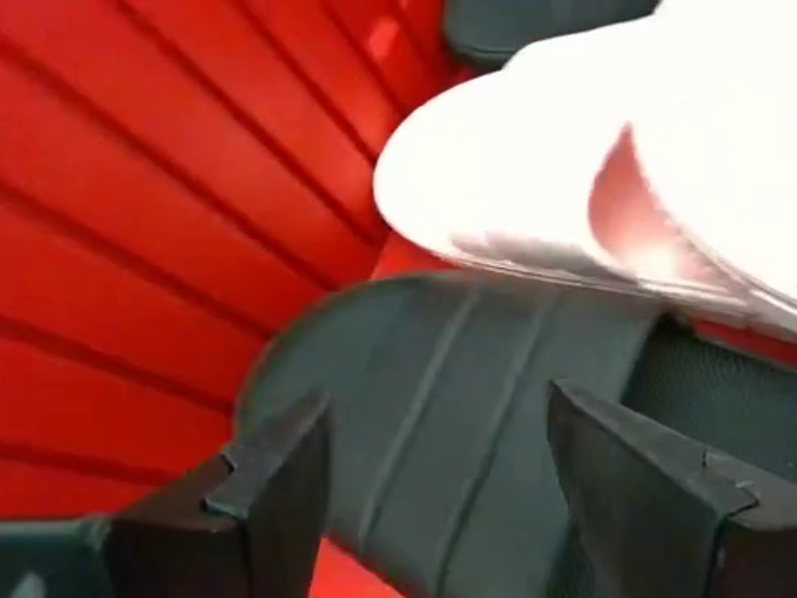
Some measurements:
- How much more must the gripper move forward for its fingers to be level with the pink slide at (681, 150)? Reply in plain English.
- For the fingertips to be even with the pink slide at (681, 150), the arm must advance 5.1 centimeters.
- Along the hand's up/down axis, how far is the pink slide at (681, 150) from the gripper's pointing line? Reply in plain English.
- In the eye-in-hand camera, the up/down gap between the gripper's aim and the pink slide at (681, 150) is 4.5 centimeters up.
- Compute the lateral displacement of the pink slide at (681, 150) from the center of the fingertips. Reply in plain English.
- The left-right offset of the pink slide at (681, 150) with respect to the end effector is 6.8 centimeters right.
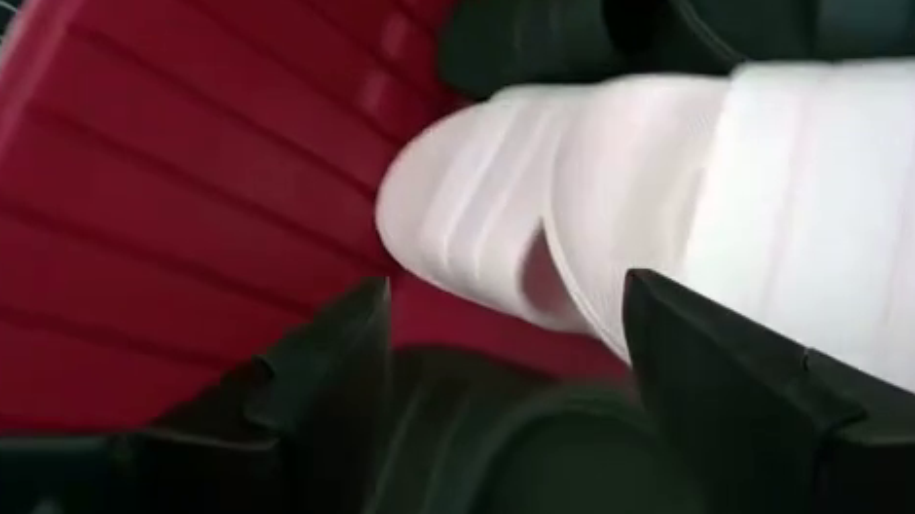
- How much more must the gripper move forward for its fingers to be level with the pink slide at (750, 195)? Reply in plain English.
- For the fingertips to be even with the pink slide at (750, 195), the arm must advance 5.8 centimeters.
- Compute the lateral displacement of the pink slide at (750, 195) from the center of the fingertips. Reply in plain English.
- The left-right offset of the pink slide at (750, 195) with respect to the end effector is 7.1 centimeters right.
